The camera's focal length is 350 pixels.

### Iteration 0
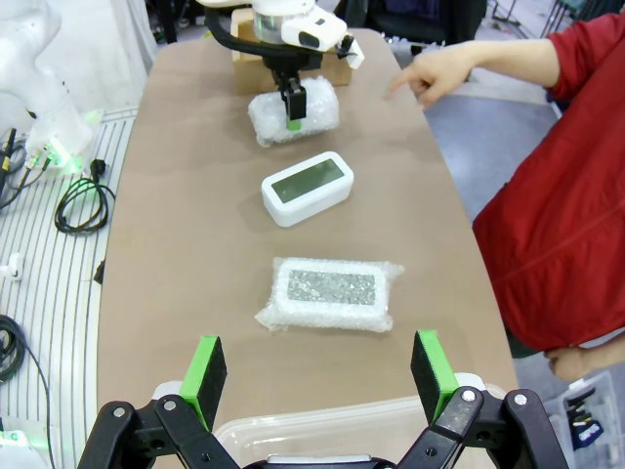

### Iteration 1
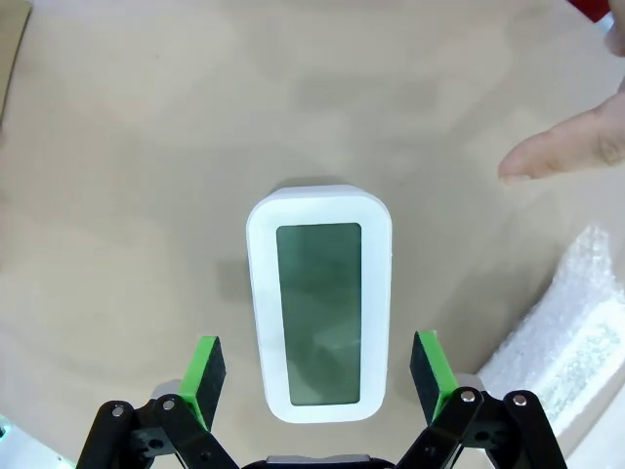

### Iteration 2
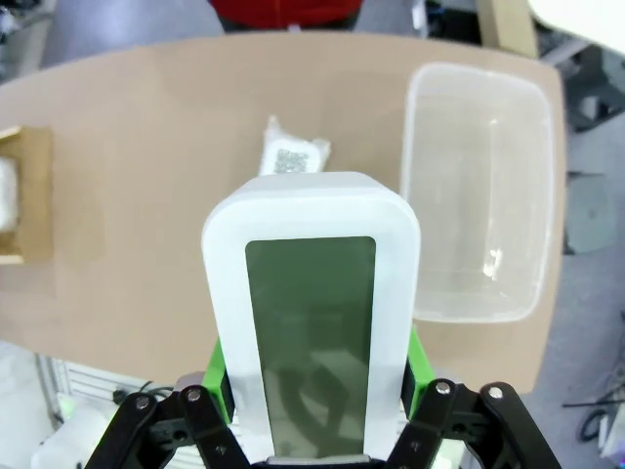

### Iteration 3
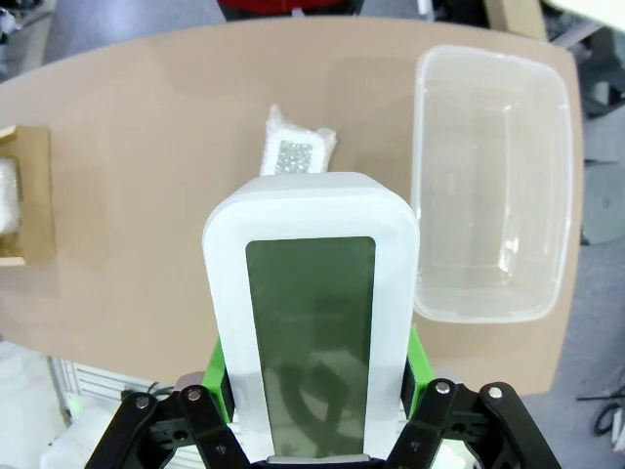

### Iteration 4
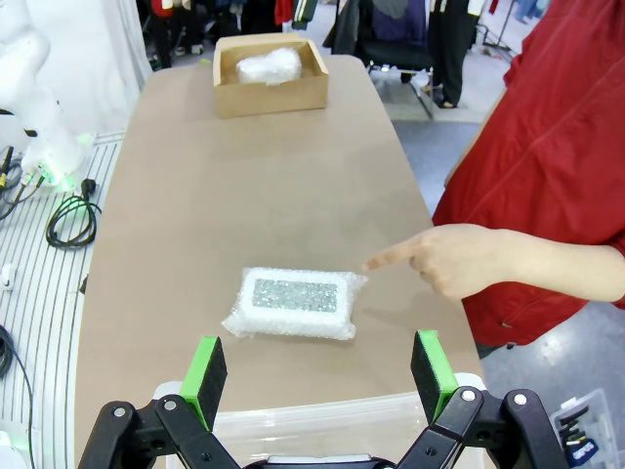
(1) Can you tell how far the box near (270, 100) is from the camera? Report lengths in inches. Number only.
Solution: 28.4
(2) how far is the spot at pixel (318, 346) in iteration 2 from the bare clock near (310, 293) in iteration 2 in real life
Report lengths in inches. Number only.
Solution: 0.8
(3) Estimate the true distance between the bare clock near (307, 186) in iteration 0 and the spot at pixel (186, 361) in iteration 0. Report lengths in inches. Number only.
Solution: 11.9
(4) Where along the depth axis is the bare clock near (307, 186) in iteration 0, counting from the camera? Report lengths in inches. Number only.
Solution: 20.7
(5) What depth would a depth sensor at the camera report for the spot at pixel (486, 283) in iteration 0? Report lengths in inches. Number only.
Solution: 20.0
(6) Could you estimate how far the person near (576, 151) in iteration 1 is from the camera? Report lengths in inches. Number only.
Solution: 7.7
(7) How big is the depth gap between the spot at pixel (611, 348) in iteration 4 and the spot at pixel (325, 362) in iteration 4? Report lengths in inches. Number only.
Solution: 35.9
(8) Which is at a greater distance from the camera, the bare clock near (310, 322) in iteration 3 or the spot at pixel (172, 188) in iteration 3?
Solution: spot at pixel (172, 188) in iteration 3
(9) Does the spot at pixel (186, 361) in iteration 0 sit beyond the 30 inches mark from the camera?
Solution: no
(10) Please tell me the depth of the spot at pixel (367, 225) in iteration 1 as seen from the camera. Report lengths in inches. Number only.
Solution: 6.6
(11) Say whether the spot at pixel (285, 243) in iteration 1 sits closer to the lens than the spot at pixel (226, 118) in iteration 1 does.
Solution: yes
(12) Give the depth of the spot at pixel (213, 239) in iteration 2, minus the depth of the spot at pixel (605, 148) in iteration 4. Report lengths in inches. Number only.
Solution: -9.4
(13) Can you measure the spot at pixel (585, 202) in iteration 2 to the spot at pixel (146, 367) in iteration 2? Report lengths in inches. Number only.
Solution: 51.9
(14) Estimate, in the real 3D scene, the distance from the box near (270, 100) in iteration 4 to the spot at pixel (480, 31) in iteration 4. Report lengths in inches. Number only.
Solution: 151.1
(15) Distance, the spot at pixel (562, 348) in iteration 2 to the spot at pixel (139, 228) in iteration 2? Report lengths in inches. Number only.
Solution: 73.1
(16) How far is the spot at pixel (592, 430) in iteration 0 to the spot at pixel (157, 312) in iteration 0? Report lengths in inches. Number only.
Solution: 71.4
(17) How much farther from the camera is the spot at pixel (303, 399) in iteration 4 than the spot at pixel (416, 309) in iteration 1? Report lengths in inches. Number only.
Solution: 8.1
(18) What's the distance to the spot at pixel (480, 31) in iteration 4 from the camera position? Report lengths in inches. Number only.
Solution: 127.6
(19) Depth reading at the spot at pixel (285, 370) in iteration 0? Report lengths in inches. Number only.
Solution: 17.3
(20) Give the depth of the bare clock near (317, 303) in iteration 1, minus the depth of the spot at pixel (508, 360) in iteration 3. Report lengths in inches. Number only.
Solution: -12.9
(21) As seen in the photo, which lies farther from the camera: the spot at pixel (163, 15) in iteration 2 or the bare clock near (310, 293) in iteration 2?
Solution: spot at pixel (163, 15) in iteration 2
